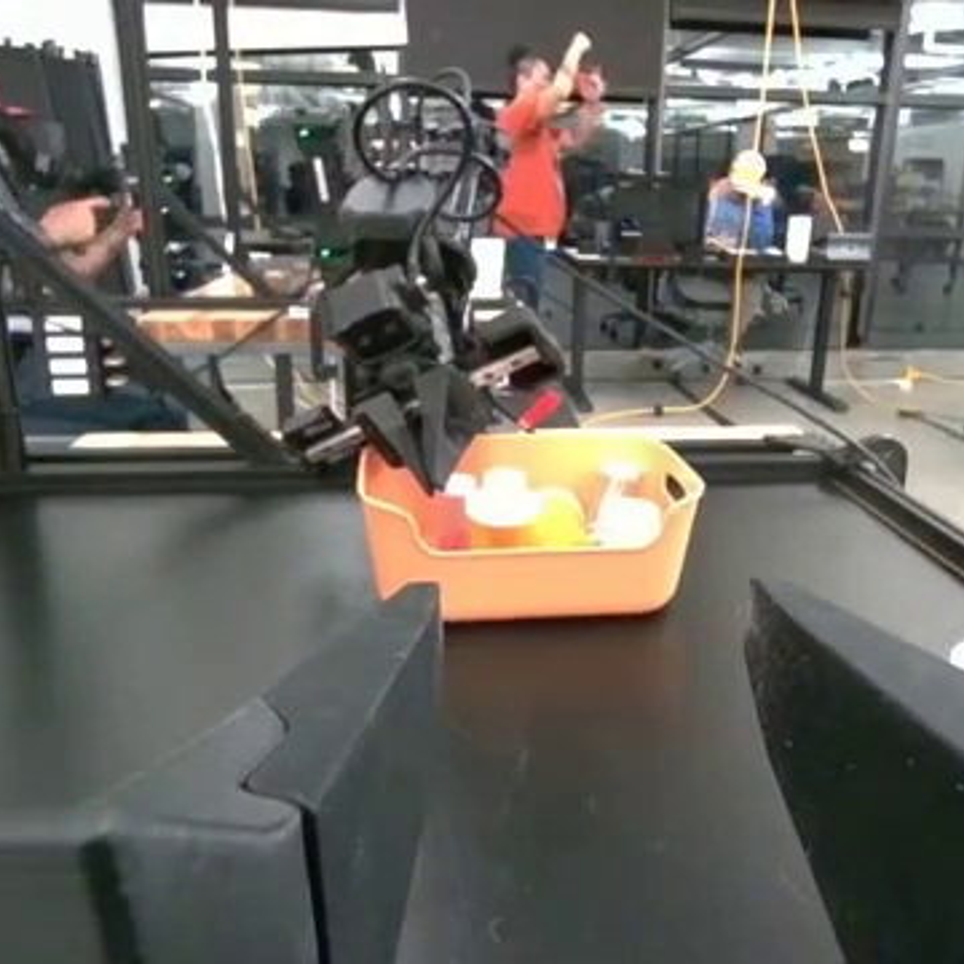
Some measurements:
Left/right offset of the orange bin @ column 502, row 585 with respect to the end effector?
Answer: 2.8 cm to the left
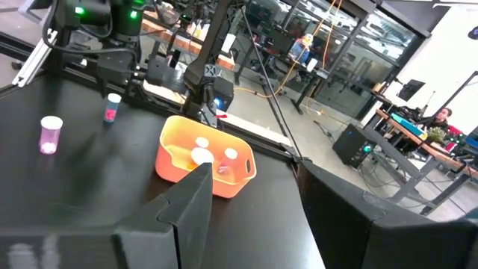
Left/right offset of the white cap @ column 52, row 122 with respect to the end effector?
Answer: 30.4 cm to the left
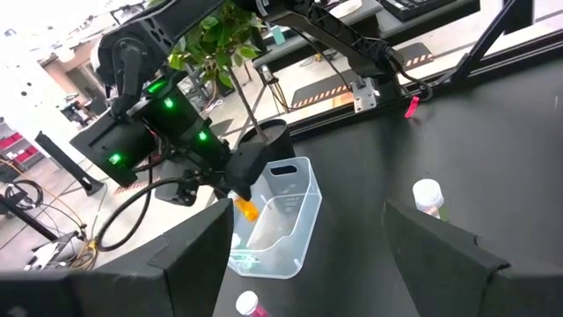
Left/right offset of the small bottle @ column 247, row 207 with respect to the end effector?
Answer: 7.0 cm to the left
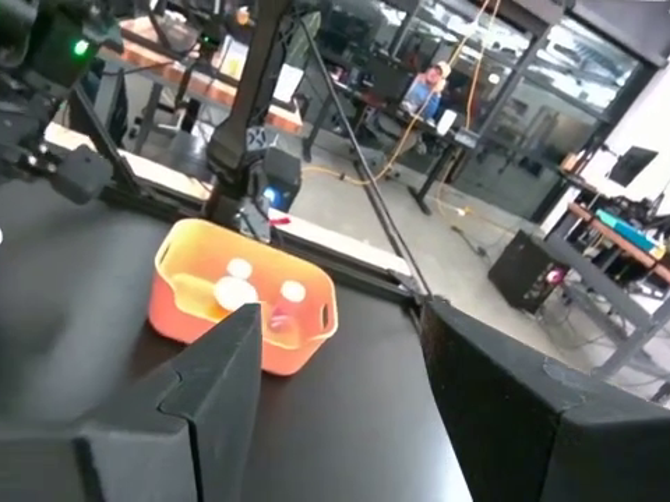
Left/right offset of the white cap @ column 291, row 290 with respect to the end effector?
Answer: 3.3 cm to the left
